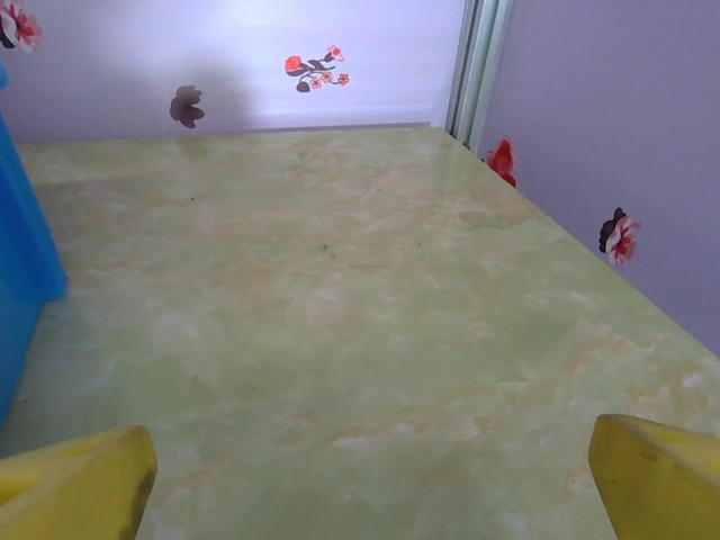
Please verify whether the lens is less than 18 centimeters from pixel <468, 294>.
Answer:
No
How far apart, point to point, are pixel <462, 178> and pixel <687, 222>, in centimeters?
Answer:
17.4
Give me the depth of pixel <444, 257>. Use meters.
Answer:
0.296
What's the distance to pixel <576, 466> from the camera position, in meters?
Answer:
0.180
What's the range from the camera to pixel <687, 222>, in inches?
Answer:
12.3
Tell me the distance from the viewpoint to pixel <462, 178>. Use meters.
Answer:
0.398
